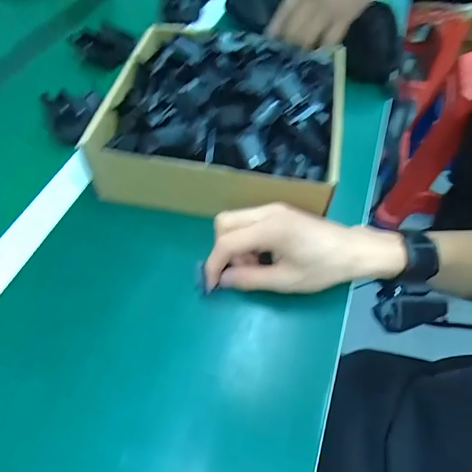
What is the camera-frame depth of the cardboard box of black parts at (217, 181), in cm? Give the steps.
Edges: (77, 142), (342, 142)
Actual size across the view ≈ 29.1 cm
Size in pixels = 342 - 77 = 265 px
Focal length ≈ 370 px
Depth = focal length · actual size / size in pixels = 370 · 29.1 / 265 = 40.6 cm
